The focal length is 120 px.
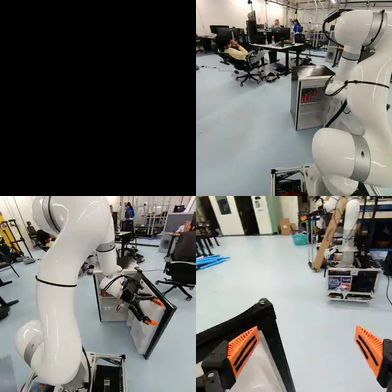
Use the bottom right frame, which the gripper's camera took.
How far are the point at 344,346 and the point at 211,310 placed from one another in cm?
161.6

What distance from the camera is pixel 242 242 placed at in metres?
5.68

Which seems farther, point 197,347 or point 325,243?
point 325,243

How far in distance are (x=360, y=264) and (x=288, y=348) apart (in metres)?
1.13

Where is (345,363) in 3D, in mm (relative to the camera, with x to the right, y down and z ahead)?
(380, 519, 846)

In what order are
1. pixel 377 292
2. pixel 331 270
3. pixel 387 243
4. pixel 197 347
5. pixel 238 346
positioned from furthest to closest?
1. pixel 387 243
2. pixel 377 292
3. pixel 331 270
4. pixel 197 347
5. pixel 238 346

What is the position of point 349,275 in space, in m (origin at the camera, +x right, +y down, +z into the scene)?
(0.598, -0.199, 1.291)

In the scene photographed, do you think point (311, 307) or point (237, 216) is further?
point (237, 216)

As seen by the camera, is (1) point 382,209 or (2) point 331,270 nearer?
(2) point 331,270

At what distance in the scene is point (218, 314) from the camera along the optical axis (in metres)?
1.56

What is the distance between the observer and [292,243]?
4630mm

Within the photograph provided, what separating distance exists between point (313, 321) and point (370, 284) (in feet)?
2.46

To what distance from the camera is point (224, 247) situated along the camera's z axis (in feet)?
16.69

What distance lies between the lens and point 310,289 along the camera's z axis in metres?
1.83

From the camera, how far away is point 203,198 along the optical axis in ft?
23.02

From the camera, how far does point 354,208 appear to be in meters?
1.11

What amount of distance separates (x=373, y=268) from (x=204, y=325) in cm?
188.1

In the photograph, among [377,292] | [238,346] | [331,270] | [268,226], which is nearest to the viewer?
[238,346]

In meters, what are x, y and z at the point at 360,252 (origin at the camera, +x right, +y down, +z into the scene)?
(0.840, -0.529, 1.519)

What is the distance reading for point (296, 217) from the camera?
633.2 cm

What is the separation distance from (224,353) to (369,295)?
60.13 inches

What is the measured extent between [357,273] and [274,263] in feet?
6.73

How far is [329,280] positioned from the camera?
4.493ft
